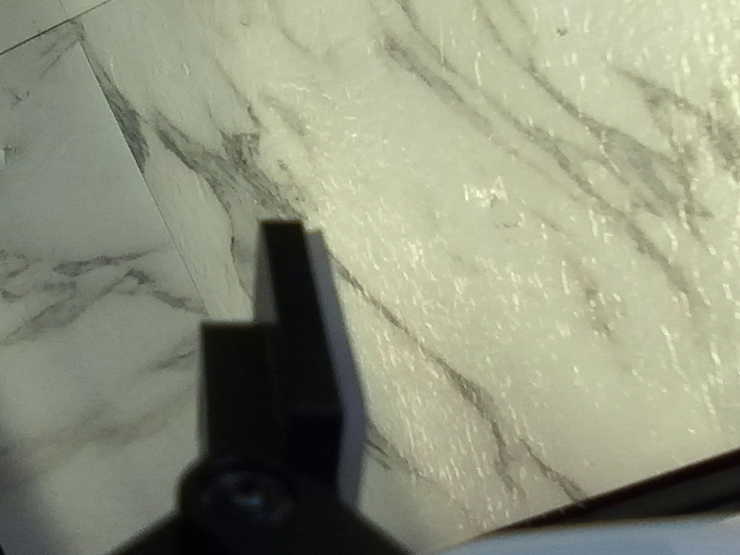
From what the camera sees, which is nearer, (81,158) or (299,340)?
(299,340)

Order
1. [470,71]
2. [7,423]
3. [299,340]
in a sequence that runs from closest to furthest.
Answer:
[299,340], [470,71], [7,423]

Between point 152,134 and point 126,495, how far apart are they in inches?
7.28

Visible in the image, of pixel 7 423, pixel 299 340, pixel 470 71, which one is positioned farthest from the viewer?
pixel 7 423

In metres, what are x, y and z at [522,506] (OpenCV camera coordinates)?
(0.071, 0.110, 0.594)

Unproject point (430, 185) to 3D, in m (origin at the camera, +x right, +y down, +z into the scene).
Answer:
(0.026, -0.042, 0.556)

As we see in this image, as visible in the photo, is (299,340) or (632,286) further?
(632,286)

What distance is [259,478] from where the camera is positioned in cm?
10.8

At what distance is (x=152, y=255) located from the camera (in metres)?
0.565

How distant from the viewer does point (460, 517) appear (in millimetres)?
595

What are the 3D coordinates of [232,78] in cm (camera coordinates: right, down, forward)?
(-6.3, -9.1, 54.5)

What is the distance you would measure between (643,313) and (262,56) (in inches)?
8.20

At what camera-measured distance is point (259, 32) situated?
1.771 ft

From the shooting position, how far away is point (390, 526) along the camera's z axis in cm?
59.7

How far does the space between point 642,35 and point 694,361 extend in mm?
150

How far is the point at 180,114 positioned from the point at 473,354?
177 millimetres

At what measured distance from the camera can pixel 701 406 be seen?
0.580 meters

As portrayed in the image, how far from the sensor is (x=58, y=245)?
56.4cm

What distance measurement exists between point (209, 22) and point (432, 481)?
0.243 meters

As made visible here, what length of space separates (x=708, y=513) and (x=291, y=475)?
1.676ft

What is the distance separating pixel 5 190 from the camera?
1.829 ft

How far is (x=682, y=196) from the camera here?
0.557 metres

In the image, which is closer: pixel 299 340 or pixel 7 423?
pixel 299 340
